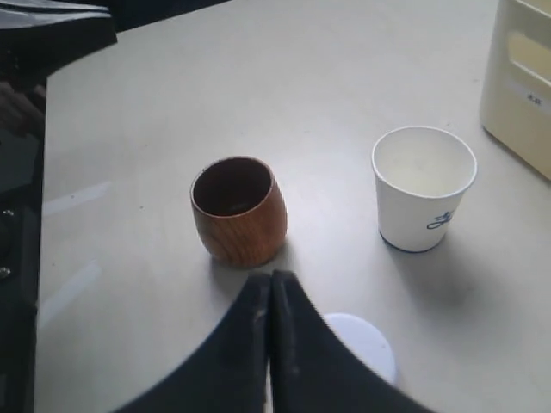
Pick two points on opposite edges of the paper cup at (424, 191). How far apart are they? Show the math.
Real size ≈ 10.0 cm
Edges: (424, 126), (424, 250)
Size in pixels = 250 - 126 = 124 px
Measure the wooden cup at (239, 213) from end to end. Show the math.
Real size ≈ 9.1 cm
Edges: (226, 158), (253, 266)
Size in pixels = √((253 - 226)² + (266 - 158)²) = 111 px
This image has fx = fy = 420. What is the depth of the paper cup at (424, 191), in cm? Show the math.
Depth = focal length · real size / size in pixels = 420 · 10.0 / 124 = 33.9 cm
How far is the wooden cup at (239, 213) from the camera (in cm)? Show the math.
Depth = focal length · real size / size in pixels = 420 · 9.1 / 111 = 34.4 cm
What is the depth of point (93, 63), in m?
0.675
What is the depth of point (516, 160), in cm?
40.9
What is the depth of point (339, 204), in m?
0.402
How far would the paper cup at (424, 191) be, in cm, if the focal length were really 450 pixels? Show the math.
Depth = focal length · real size / size in pixels = 450 · 10.0 / 124 = 36.3 cm
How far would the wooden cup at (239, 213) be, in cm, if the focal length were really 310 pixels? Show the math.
Depth = focal length · real size / size in pixels = 310 · 9.1 / 111 = 25.4 cm
